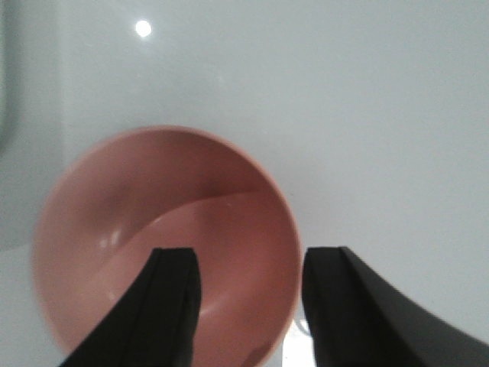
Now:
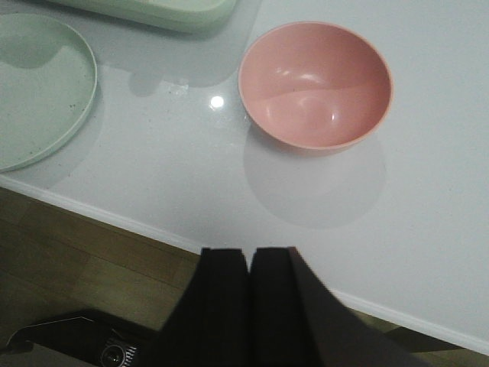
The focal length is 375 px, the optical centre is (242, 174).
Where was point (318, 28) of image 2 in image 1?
[139, 145]
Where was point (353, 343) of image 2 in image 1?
on the gripper
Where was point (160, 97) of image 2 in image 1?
out of view
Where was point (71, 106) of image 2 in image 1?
out of view
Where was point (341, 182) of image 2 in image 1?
hidden
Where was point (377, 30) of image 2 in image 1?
[255, 50]
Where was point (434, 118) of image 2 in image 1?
[374, 187]
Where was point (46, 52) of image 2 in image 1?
out of view
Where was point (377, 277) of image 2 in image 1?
out of view
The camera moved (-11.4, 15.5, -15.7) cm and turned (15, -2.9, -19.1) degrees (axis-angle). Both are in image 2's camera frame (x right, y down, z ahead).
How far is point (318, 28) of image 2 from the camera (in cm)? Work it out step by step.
In image 1: (139, 145)
Lens distortion: small
With the camera's turn undone = (139, 145) rotated by (-15, 2.9, 19.1) degrees = (157, 213)
Disparity in y = 213 - 28 = 185 px
Pixels from centre = 213 - 174 = 39 px
Depth = (focal length × move down - pixels from centre × move ahead) / disparity = (375 × 15.5 - 39 × (-15.7)) / 185 = (5812.5 - (-612.3)) / 185 = 6424.8 / 185 = 34.7 cm
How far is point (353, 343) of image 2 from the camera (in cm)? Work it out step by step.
In image 1: it moves with the camera, so can't triangulate
Estimated depth ≈ 7.0 cm
